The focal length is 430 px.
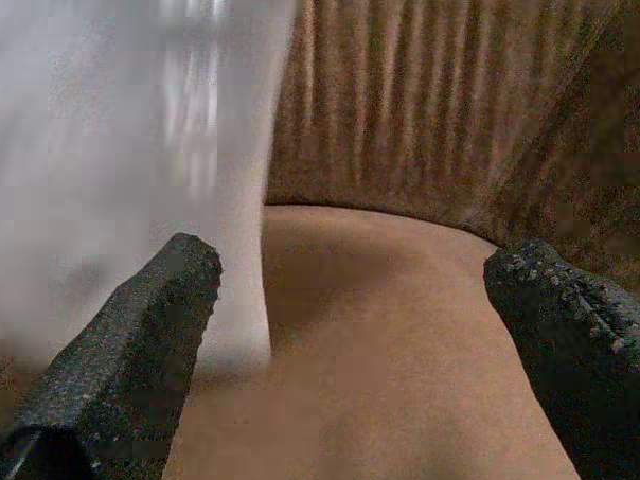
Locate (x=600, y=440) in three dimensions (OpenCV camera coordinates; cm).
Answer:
(4.4, 3.2, 6.9)

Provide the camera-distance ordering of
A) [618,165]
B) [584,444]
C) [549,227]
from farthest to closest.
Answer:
[549,227] > [618,165] > [584,444]

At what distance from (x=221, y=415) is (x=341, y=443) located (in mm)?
109

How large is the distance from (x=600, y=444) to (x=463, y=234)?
0.581 m

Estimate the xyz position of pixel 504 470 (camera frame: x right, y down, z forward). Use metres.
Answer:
(0.161, 0.201, 0.378)

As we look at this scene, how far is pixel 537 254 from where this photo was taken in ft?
0.290

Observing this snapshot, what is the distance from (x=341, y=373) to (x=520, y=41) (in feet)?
1.371

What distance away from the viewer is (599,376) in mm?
68

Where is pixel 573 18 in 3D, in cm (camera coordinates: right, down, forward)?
(27.8, -24.2, 47.0)

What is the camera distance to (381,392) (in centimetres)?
41.5

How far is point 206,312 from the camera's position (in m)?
0.096

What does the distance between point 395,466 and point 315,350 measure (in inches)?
5.02

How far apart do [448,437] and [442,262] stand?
9.22 inches

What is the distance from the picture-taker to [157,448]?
6.9 cm

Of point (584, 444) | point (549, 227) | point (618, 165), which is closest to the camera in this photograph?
point (584, 444)

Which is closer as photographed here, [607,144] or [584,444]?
[584,444]

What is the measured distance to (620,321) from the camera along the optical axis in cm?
6.7

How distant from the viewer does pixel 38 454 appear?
0.175 feet

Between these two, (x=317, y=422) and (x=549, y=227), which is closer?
(x=317, y=422)

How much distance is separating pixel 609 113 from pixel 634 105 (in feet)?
0.071

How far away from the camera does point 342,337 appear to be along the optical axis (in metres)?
0.455

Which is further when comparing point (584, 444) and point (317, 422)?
point (317, 422)

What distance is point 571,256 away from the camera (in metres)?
0.525
